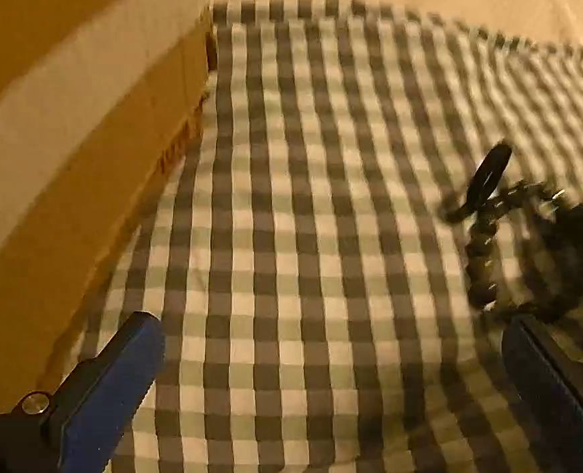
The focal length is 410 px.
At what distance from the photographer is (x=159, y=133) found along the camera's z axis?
0.500 ft

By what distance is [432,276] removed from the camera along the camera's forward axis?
173 mm

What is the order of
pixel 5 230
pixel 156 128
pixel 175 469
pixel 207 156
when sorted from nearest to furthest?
1. pixel 5 230
2. pixel 175 469
3. pixel 156 128
4. pixel 207 156

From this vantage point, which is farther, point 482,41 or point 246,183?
point 482,41

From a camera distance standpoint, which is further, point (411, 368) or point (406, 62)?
point (406, 62)

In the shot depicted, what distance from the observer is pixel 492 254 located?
18.0 centimetres

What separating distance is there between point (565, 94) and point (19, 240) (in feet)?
1.043

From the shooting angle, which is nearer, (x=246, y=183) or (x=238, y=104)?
(x=246, y=183)

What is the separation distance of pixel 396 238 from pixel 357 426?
0.280ft

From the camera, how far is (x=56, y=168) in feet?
0.322

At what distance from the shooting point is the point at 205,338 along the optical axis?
15.2 centimetres

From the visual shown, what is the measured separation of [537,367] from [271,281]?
0.360ft

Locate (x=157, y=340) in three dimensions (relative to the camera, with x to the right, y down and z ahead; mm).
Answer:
(-37, 28, 105)

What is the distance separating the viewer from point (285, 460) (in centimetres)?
12.9

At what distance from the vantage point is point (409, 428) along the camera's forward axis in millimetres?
134

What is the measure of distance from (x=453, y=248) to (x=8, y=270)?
6.89 inches

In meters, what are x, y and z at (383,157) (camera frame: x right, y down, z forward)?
(0.047, -0.040, 0.204)

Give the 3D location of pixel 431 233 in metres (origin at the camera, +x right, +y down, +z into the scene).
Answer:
(0.065, -0.001, 0.183)

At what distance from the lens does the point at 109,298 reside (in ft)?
0.510

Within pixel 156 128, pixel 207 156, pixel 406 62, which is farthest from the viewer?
pixel 406 62

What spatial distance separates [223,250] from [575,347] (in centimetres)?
15.1

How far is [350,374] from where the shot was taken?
148 mm

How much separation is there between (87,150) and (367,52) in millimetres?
180
